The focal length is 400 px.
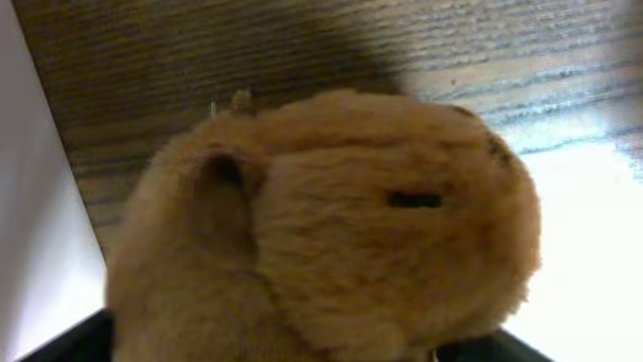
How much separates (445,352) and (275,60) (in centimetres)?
8.7

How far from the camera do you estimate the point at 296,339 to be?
0.069m

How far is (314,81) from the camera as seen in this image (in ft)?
0.382

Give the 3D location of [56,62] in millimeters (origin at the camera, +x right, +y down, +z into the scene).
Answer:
(-83, -37, 117)

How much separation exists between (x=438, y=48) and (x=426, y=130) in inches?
1.69

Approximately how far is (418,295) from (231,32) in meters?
0.087

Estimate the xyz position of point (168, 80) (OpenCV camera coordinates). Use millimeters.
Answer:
(-47, -31, 118)

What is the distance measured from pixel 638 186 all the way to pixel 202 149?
4.96 inches

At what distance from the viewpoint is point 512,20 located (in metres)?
0.109

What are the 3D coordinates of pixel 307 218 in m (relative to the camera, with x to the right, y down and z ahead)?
(-0.003, 0.007, 0.072)

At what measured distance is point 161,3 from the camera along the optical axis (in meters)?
0.110

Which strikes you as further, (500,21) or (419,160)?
(500,21)

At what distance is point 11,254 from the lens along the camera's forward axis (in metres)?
0.103

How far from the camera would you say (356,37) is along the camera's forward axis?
111 mm

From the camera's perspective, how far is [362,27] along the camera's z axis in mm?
110

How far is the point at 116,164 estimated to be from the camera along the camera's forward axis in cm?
12.8

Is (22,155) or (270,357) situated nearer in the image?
(270,357)

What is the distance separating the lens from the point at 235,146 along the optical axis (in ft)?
0.262

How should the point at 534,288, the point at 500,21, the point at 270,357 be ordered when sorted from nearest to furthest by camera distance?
the point at 270,357, the point at 500,21, the point at 534,288

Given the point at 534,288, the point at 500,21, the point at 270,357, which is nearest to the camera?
the point at 270,357

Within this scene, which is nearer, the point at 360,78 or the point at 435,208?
the point at 435,208

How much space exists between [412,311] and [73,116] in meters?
0.118

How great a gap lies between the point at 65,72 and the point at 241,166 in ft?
0.270
